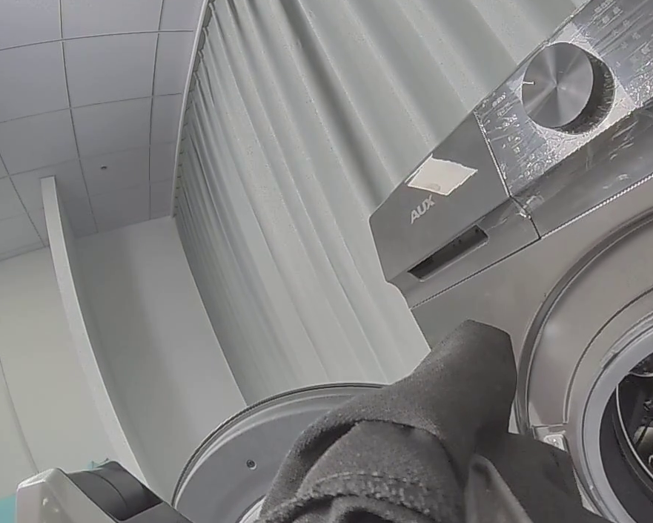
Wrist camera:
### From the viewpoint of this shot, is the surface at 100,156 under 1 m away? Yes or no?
no

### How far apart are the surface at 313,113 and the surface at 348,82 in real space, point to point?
0.26 m

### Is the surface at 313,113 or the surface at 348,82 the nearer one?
the surface at 348,82

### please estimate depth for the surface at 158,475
3.34 m

